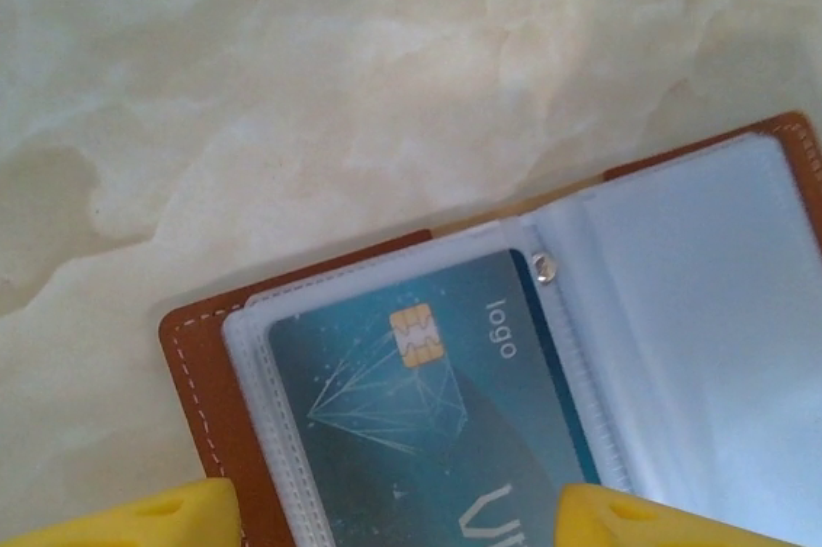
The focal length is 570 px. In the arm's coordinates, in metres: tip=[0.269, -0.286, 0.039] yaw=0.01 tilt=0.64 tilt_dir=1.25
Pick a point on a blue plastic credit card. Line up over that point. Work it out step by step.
Blue plastic credit card: pixel (432, 443)
Going straight down, the gripper lands at: (380, 495)
Offset right in the picture ≈ 0.009 m
Offset up in the picture ≈ 0.010 m
Picture right, in the arm's axes = (cos(yaw), sin(yaw)) = (cos(0.01), sin(0.01)) = (1.000, 0.010)
Picture up, in the arm's axes = (-sin(yaw), cos(yaw)) = (-0.010, 1.000)
Move = offset right × picture right + offset up × picture up = 0.009 × (1.000, 0.010) + 0.010 × (-0.010, 1.000) = (0.009, 0.010) m
Target = tip + move = (0.269, -0.286) + (0.009, 0.010) = (0.278, -0.276) m
Length of the move = √(0.009² + 0.010²) = 0.013 m
Lined up already (within 0.02 m)? 0.013 < 0.02, so yes
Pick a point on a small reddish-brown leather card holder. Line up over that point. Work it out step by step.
Small reddish-brown leather card holder: pixel (215, 385)
Going straight down, the gripper lands at: (380, 495)
Offset right in the picture ≈ -0.032 m
Offset up in the picture ≈ 0.020 m
Picture right, in the arm's axes = (cos(yaw), sin(yaw)) = (cos(0.01), sin(0.01)) = (1.000, 0.010)
Picture up, in the arm's axes = (-sin(yaw), cos(yaw)) = (-0.010, 1.000)
Move = offset right × picture right + offset up × picture up = -0.032 × (1.000, 0.010) + 0.020 × (-0.010, 1.000) = (-0.032, 0.020) m
Target = tip + move = (0.269, -0.286) + (-0.032, 0.020) = (0.237, -0.266) m
Length of the move = √((-0.032)² + 0.020²) = 0.038 m
Lined up already (within 0.02 m)? 0.038 ≥ 0.02, so no
